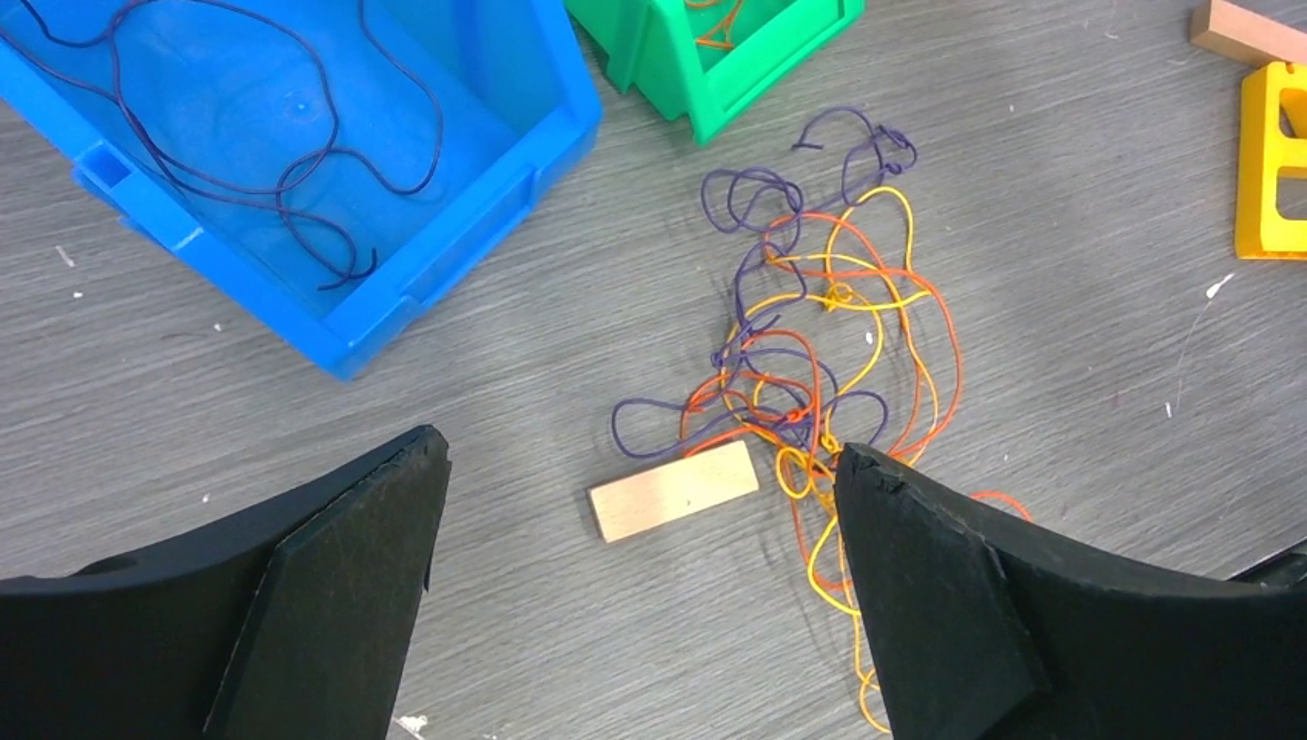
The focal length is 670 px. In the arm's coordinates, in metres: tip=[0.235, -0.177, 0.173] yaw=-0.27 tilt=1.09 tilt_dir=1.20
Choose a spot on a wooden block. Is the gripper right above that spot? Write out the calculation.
Wooden block: pixel (669, 492)
Where the gripper would land: (577, 482)
Offset right in the picture: about 0.039 m
Offset up in the picture: about -0.004 m
Picture right, in the arm's axes = (cos(yaw), sin(yaw)) = (cos(-0.27), sin(-0.27)) = (0.964, -0.267)
Picture up, in the arm's axes = (-sin(yaw), cos(yaw)) = (0.267, 0.964)
Move = offset right * picture right + offset up * picture up = 0.039 * (0.964, -0.267) + (-0.004) * (0.267, 0.964) = (0.037, -0.014) m
New position = tip + move = (0.235, -0.177) + (0.037, -0.014) = (0.272, -0.191) m
Distance to move = sqrt(0.037^2 + (-0.014)^2) = 0.040 m
Lined up (within 0.02 m)? 0.040 >= 0.02, so no
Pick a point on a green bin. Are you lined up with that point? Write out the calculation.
Green bin: pixel (700, 84)
Where the gripper would land: (577, 482)
Offset right in the picture: about 0.045 m
Offset up in the picture: about 0.172 m
Picture right, in the arm's axes = (cos(yaw), sin(yaw)) = (cos(-0.27), sin(-0.27)) = (0.964, -0.267)
Picture up, in the arm's axes = (-sin(yaw), cos(yaw)) = (0.267, 0.964)
Move = offset right * picture right + offset up * picture up = 0.045 * (0.964, -0.267) + 0.172 * (0.267, 0.964) = (0.089, 0.154) m
New position = tip + move = (0.235, -0.177) + (0.089, 0.154) = (0.324, -0.023) m
Distance to move = sqrt(0.089^2 + 0.154^2) = 0.178 m
Lined up (within 0.02 m)? 0.178 >= 0.02, so no
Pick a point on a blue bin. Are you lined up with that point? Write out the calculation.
Blue bin: pixel (219, 85)
Where the gripper would land: (577, 482)
Offset right in the picture: about -0.168 m
Offset up in the picture: about 0.177 m
Picture right, in the arm's axes = (cos(yaw), sin(yaw)) = (cos(-0.27), sin(-0.27)) = (0.964, -0.267)
Picture up, in the arm's axes = (-sin(yaw), cos(yaw)) = (0.267, 0.964)
Move = offset right * picture right + offset up * picture up = -0.168 * (0.964, -0.267) + 0.177 * (0.267, 0.964) = (-0.115, 0.215) m
New position = tip + move = (0.235, -0.177) + (-0.115, 0.215) = (0.120, 0.038) m
Distance to move = sqrt((-0.115)^2 + 0.215^2) = 0.244 m
Lined up (within 0.02 m)? 0.244 >= 0.02, so no
